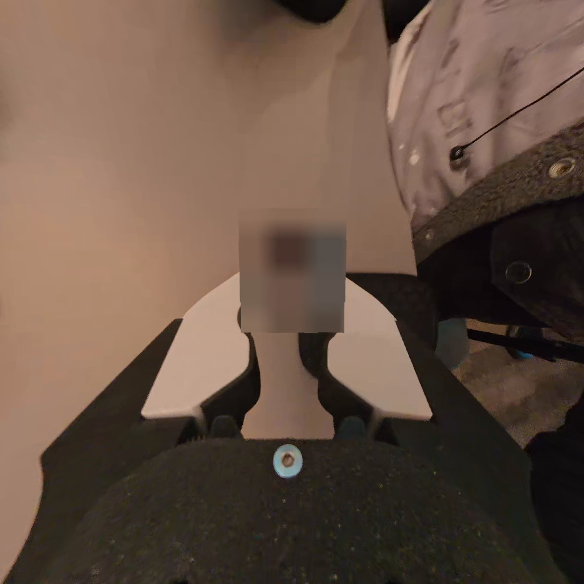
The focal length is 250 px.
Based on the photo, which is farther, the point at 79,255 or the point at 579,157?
the point at 79,255

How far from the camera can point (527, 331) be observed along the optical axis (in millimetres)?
913

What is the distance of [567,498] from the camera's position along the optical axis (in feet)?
0.77

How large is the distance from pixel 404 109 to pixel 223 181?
22.0 centimetres

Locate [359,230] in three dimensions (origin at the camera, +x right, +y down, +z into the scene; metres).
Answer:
(0.081, -0.074, 0.294)

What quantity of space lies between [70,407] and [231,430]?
255 millimetres

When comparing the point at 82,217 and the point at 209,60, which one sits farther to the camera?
the point at 209,60

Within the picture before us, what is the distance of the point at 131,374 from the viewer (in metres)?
0.07

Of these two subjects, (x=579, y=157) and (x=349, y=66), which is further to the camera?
(x=349, y=66)

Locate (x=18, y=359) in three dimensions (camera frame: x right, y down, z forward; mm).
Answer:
(-231, 57, 207)

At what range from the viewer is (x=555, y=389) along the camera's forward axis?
147.7cm

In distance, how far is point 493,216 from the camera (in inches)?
8.79

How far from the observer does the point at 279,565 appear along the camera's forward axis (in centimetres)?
3.7

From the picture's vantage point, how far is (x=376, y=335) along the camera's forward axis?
0.09 m

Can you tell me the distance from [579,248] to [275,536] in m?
0.27

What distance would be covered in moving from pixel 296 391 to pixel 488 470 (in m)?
0.24

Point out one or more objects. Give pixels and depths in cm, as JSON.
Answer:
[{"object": "sleeve", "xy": [474, 94], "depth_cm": 22.9}]

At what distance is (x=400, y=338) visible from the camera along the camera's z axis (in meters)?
0.08
